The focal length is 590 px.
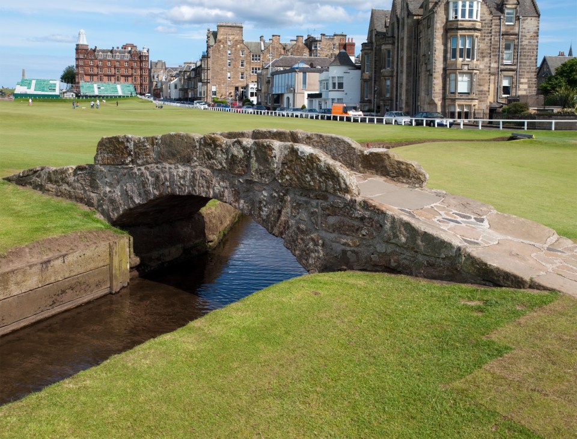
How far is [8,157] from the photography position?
805 inches

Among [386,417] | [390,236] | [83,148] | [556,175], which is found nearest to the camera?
[386,417]

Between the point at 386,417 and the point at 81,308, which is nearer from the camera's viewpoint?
the point at 386,417

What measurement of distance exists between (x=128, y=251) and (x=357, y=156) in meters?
6.11

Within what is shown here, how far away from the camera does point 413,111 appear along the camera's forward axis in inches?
2601

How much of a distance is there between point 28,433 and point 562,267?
19.7 ft

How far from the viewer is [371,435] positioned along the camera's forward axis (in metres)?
4.55

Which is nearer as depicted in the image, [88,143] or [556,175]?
[556,175]

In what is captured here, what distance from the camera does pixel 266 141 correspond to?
9.41m

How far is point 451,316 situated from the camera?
20.4ft

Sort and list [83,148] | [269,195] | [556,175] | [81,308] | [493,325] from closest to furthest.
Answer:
1. [493,325]
2. [269,195]
3. [81,308]
4. [556,175]
5. [83,148]

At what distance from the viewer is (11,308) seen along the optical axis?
410 inches

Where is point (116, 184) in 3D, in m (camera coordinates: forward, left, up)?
(12.70, 3.71, 0.75)

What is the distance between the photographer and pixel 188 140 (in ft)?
35.5

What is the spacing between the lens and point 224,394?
529 cm

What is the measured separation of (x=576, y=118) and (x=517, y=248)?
38.9 metres

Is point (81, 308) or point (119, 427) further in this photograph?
point (81, 308)

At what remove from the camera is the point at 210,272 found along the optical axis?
594 inches

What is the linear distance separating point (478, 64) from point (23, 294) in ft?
182

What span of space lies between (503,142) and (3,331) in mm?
26130

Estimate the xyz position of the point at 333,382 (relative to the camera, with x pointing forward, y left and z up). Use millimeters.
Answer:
(5312, -406, -1473)

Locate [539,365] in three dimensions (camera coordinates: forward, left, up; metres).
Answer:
(5.12, -2.19, -1.27)

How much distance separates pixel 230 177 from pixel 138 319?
3.78m
